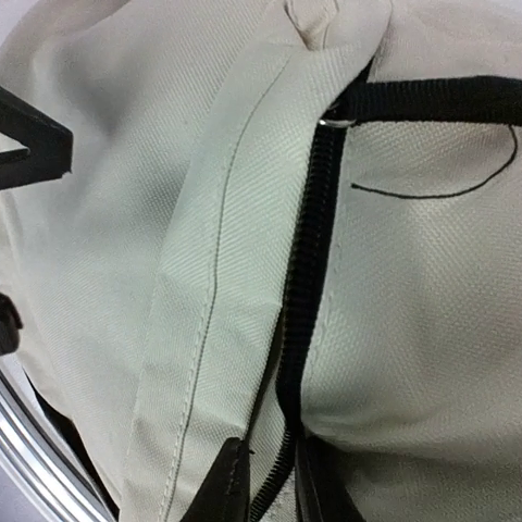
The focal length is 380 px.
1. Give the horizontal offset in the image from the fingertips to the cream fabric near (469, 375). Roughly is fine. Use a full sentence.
Taken left-right from the claw, the cream fabric near (469, 375) is located 4 centimeters right.
